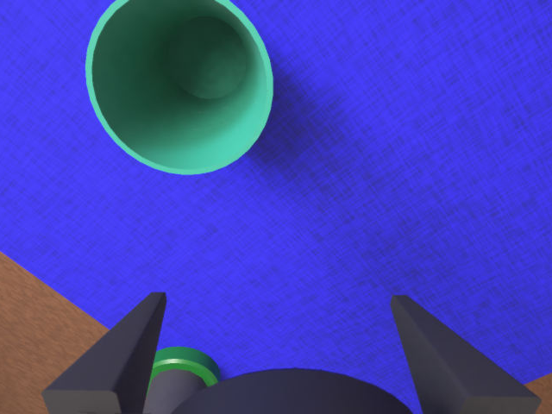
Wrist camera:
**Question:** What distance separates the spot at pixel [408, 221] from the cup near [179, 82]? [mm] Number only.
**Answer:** 232

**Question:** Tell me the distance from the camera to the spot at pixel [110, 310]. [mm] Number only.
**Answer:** 396

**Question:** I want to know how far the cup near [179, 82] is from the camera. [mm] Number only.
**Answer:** 287

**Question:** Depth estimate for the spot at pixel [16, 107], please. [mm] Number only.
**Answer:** 294

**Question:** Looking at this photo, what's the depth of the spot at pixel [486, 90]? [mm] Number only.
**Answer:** 303

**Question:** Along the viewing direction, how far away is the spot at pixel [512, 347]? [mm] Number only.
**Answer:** 437

